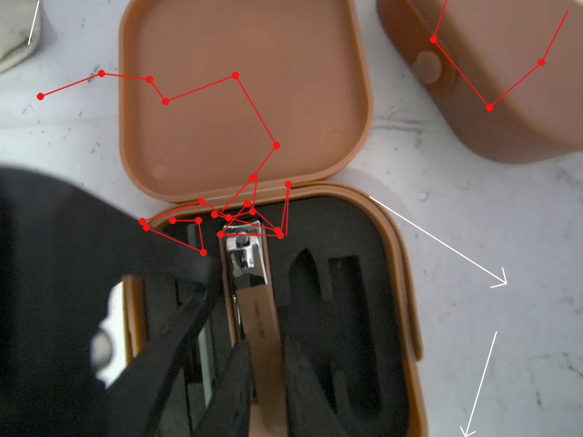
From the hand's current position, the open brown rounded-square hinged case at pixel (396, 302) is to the right.
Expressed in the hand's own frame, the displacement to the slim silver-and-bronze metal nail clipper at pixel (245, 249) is 0.008 meters left, 0.035 meters up and 0.015 meters forward.
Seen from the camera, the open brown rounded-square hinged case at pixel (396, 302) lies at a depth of 0.088 meters.
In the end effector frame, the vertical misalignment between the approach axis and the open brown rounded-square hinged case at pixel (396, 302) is 0.022 meters up.
